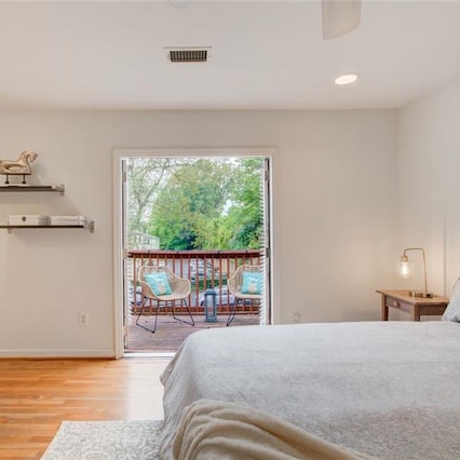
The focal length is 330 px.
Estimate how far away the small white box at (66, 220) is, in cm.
313.9
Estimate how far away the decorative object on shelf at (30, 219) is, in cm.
309.6
